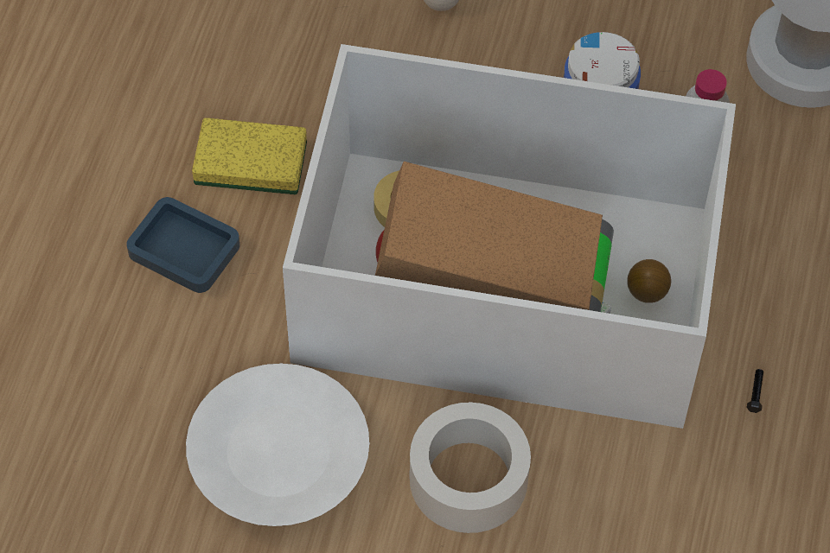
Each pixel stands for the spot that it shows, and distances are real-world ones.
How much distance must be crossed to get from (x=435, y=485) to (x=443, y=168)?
38.6cm

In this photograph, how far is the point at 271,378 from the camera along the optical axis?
1.96 meters

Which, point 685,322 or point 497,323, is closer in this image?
point 497,323

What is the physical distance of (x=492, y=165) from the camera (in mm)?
2090

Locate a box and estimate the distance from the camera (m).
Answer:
(488, 239), 1.885 m

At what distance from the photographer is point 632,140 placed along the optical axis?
6.603ft

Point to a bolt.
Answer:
(756,392)

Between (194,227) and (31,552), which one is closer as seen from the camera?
(31,552)

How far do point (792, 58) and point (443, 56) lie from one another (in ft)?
1.20

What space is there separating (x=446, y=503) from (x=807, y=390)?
1.246 feet

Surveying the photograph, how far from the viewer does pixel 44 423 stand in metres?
1.95

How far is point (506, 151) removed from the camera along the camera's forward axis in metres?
2.07

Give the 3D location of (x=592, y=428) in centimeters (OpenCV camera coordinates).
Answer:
(16.8, 14.4, 195.4)

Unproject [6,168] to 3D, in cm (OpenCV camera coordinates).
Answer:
(-41.7, -11.1, 210.8)

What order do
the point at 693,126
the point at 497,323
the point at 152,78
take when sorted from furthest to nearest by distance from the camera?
1. the point at 152,78
2. the point at 693,126
3. the point at 497,323

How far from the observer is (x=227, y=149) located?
209.4 cm

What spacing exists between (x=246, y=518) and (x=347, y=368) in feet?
0.61

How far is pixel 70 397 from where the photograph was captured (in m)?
1.97

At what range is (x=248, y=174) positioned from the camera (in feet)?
6.82
